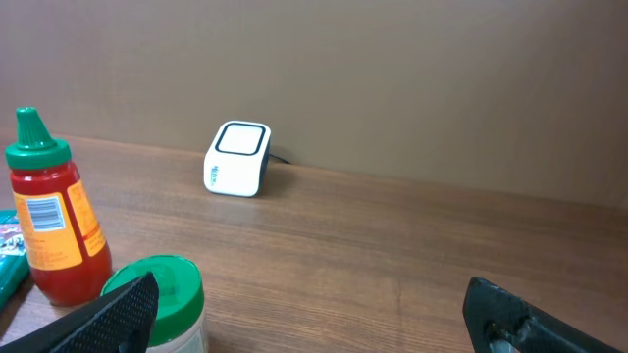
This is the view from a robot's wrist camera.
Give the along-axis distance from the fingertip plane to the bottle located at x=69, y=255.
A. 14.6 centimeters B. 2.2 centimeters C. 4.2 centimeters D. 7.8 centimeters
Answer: A.
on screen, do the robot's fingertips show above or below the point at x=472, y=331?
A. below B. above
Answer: B.
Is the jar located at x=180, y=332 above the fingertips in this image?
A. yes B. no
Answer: B.
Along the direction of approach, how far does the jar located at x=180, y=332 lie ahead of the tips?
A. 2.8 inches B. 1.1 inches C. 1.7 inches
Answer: A.
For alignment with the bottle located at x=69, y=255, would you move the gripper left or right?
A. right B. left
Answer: B.
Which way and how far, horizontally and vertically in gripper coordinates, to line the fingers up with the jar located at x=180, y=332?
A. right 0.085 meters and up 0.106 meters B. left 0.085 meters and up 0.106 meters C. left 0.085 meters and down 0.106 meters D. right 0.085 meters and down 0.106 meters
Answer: C.
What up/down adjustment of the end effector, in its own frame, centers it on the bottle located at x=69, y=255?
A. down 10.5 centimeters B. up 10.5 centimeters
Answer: A.
